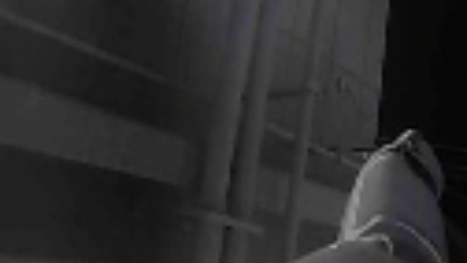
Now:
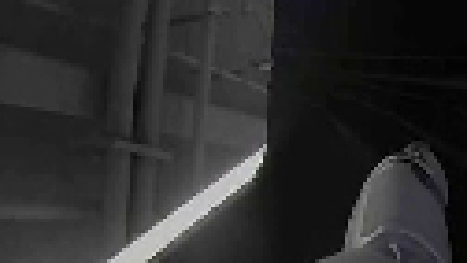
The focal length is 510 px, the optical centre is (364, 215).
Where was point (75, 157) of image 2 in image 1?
[169, 225]
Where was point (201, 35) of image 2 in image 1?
[299, 111]
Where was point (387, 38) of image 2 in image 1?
out of view
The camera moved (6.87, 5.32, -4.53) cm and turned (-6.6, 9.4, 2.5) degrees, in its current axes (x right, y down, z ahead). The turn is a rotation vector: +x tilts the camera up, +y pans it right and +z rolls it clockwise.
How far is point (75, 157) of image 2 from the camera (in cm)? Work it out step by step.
Match in image 1: (169, 225)
Lens distortion: too large to triangulate
Depth by eye ≈ 223.4 cm
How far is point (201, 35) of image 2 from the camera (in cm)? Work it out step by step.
Match in image 1: (299, 111)
Lens distortion: too large to triangulate
Depth by eye ≈ 265.8 cm
